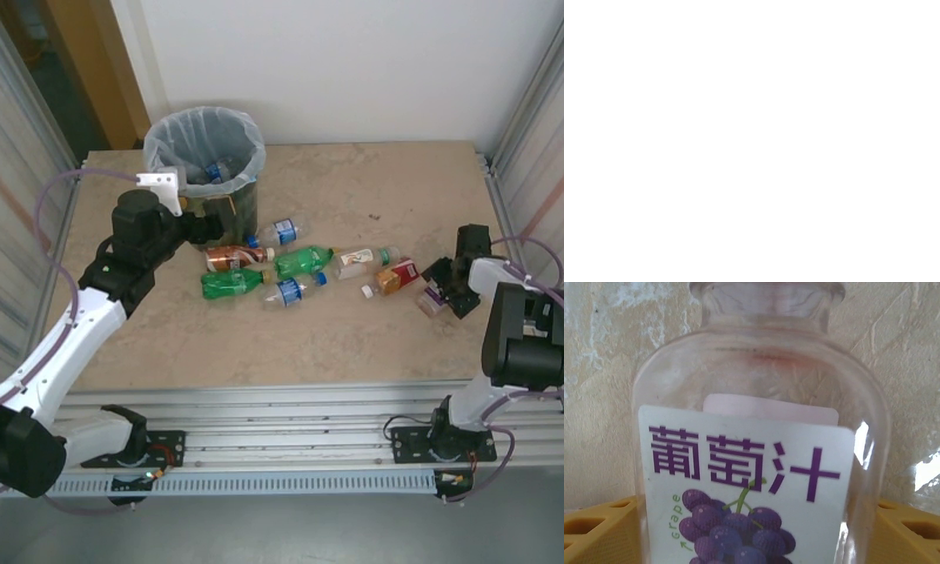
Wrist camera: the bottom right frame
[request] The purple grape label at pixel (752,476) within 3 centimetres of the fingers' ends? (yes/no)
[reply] No
